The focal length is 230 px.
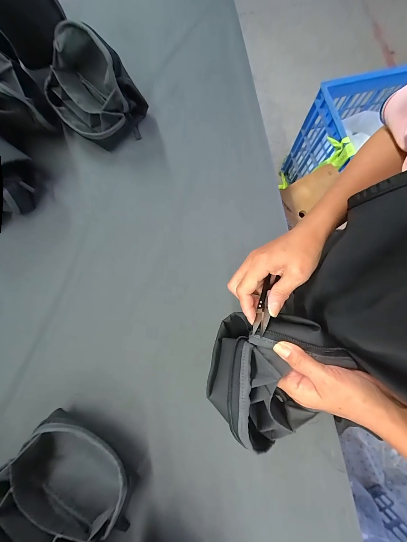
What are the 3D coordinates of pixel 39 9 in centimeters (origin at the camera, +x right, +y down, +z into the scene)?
(-33.6, -53.5, 47.1)

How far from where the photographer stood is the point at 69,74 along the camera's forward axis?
1.476 feet

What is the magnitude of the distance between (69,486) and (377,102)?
149.2 centimetres

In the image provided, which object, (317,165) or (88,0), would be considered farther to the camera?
(317,165)

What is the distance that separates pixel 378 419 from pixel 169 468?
312mm

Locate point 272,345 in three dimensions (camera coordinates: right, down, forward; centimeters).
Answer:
(7.3, 7.9, 24.3)

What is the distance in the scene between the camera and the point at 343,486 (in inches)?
13.97

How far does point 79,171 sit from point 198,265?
31.6 centimetres

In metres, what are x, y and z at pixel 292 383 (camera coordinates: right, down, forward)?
(0.088, 0.112, 0.229)

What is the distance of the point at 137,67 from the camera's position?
0.733m

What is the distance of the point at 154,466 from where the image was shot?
1.162 feet

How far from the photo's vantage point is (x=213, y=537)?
0.345 meters

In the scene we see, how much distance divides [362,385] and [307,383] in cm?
4.5

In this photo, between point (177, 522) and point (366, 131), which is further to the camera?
point (366, 131)

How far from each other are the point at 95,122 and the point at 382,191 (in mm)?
487

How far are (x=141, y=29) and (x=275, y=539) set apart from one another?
3.889 feet

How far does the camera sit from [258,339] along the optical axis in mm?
247

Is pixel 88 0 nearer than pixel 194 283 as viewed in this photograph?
No

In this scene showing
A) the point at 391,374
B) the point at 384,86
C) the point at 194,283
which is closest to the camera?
the point at 391,374

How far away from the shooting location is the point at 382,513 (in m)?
0.967

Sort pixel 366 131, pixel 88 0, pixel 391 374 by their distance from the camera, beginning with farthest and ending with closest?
1. pixel 366 131
2. pixel 88 0
3. pixel 391 374

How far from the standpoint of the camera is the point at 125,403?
1.296 ft

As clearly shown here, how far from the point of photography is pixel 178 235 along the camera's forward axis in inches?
20.38
